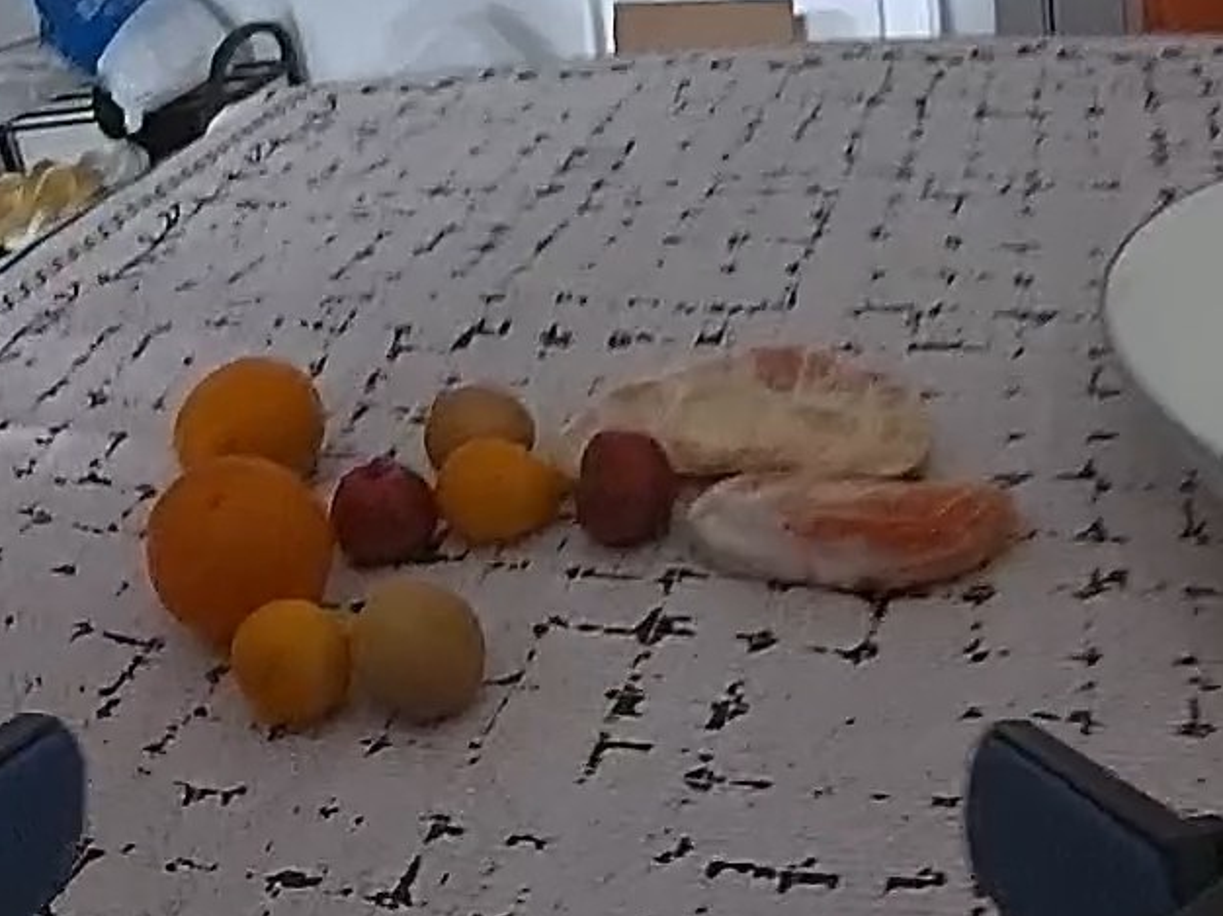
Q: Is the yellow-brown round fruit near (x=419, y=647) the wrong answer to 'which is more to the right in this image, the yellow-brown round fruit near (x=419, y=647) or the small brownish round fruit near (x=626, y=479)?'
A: Yes
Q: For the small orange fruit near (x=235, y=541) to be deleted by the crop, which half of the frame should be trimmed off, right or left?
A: Left
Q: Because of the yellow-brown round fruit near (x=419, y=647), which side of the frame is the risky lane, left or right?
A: Left
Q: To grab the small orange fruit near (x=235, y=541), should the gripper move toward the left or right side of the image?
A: Left
